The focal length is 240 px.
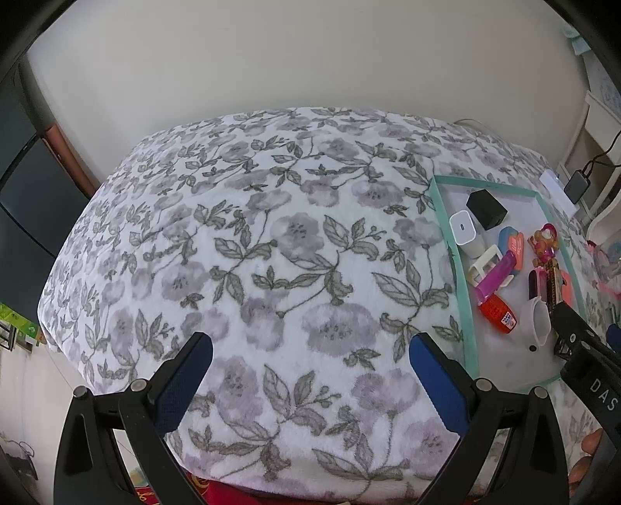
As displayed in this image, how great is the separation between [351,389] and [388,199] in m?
0.24

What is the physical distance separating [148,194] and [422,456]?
0.61m

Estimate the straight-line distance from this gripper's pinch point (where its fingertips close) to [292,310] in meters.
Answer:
0.12

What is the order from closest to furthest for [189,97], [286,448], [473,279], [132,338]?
[286,448], [473,279], [132,338], [189,97]

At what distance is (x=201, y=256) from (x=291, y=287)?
0.14 m

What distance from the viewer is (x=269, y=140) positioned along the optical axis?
0.42 m

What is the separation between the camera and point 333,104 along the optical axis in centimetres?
48.1

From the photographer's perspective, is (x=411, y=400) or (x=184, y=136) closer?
(x=411, y=400)

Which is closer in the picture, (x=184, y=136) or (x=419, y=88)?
(x=419, y=88)

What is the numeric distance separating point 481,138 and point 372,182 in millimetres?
338

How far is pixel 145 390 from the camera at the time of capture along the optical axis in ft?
0.20

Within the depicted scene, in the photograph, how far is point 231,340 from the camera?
23.7 cm

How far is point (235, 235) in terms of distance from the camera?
30.7cm

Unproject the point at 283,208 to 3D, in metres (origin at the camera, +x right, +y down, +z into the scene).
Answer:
(-0.035, -0.079, 0.318)

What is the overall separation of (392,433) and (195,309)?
0.828 feet

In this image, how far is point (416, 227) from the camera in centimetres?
27.9

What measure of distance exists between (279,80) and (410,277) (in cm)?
54.2

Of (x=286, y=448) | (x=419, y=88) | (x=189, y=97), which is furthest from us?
(x=189, y=97)

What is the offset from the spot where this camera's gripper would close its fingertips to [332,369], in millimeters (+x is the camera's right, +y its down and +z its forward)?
(22, 63, 82)

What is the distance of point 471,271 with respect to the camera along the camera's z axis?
0.22 meters

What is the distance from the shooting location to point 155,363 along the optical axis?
230 mm

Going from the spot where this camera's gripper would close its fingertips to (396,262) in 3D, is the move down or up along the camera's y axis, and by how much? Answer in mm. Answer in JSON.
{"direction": "up", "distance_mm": 41}

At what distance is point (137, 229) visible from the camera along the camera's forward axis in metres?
0.35

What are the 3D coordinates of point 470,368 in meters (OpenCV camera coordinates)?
(0.153, 0.096, 0.174)

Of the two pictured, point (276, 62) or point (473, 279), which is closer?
point (473, 279)

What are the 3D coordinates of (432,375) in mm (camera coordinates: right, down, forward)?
(52, 46, 84)

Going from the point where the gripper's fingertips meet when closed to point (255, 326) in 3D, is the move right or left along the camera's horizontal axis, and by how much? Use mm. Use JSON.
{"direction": "left", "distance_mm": 57}
